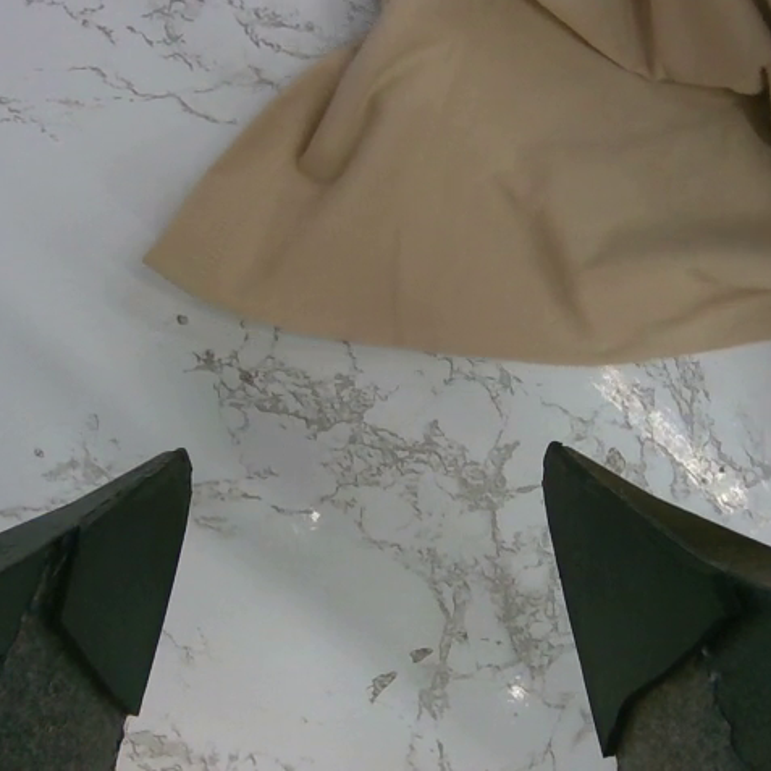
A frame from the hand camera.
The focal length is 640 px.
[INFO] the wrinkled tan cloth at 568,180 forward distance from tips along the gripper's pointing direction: 0.149 metres
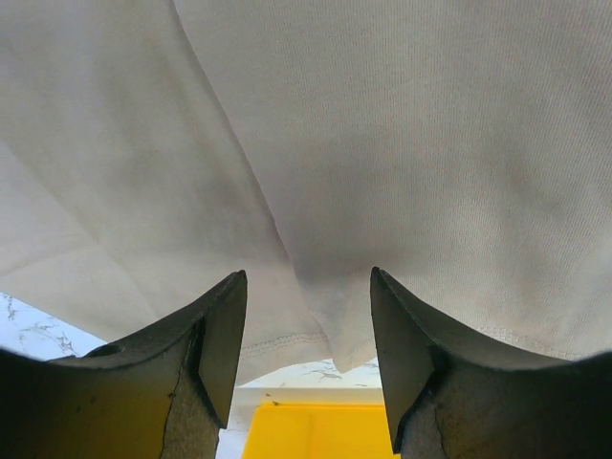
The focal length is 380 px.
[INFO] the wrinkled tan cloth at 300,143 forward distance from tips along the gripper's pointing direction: 0.022 metres
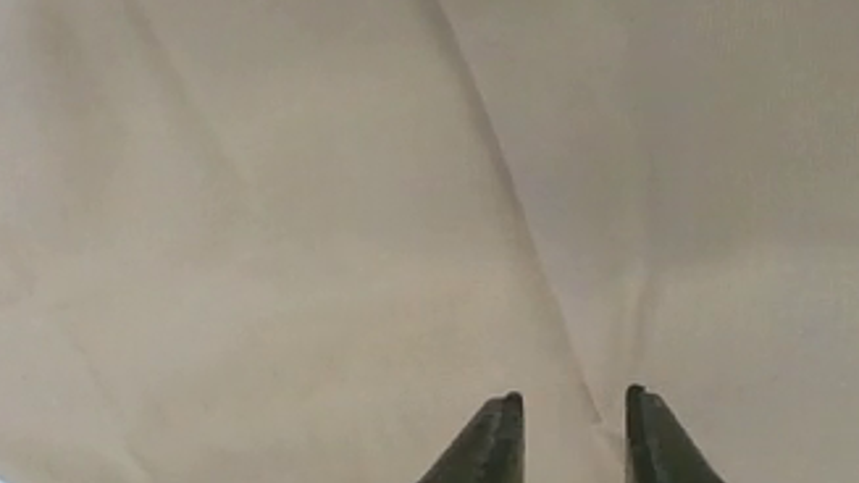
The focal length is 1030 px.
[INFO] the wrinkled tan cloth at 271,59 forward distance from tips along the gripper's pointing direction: 0.083 metres
